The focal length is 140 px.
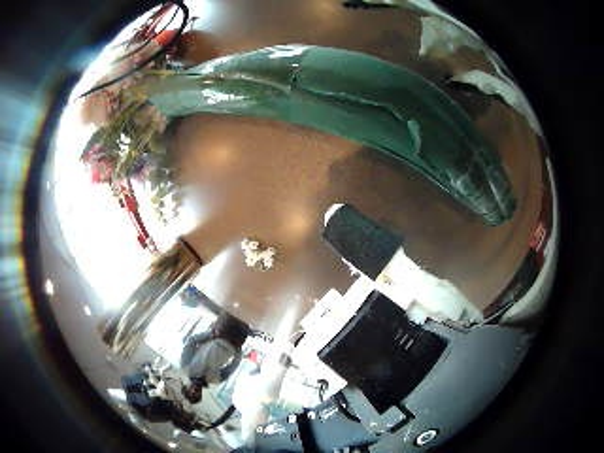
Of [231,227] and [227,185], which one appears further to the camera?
[231,227]

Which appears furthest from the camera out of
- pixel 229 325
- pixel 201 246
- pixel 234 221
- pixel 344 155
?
pixel 229 325

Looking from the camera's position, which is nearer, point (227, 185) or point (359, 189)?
point (359, 189)

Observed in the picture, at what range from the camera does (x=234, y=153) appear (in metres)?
0.101

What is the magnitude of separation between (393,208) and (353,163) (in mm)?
39

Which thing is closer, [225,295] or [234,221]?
[234,221]

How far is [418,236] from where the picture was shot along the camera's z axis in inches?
3.21

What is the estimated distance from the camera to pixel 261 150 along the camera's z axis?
0.092m

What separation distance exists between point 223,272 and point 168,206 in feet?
0.526

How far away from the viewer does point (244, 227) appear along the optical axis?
14.5 cm

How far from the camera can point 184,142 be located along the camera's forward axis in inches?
4.47

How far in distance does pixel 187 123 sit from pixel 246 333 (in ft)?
5.403

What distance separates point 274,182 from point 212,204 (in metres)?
0.091

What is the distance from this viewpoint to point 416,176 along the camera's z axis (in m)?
0.064

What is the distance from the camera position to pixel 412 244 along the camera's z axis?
0.086 meters

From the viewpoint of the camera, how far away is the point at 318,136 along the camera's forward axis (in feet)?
0.247

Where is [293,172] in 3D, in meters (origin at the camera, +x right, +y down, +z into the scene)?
(-0.003, -0.034, 0.093)

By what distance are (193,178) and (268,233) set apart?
110 mm

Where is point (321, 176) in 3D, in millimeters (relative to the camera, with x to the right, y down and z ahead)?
(16, -30, 88)

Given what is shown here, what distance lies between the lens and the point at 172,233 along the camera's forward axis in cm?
26.2

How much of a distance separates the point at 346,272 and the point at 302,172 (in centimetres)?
9.6

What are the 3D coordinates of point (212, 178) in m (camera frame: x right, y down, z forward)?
(-0.084, -0.045, 0.125)

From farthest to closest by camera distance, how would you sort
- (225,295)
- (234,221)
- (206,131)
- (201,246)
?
1. (225,295)
2. (201,246)
3. (234,221)
4. (206,131)
